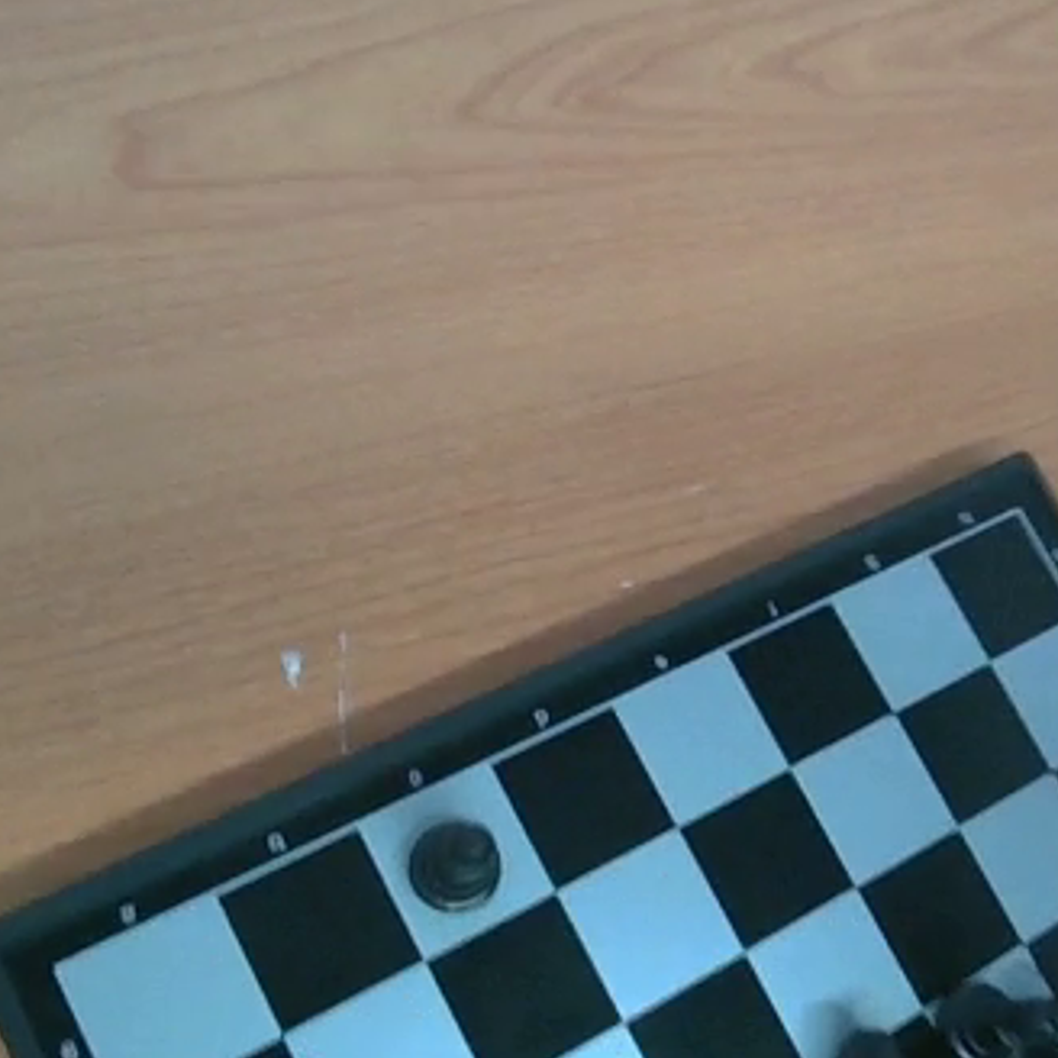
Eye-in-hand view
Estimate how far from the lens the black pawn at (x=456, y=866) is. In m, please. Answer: 0.265 meters
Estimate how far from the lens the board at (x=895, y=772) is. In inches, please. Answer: 12.0 inches
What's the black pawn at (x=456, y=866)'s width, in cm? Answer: 1.8 centimeters
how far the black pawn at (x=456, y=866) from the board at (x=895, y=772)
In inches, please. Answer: 4.3 inches
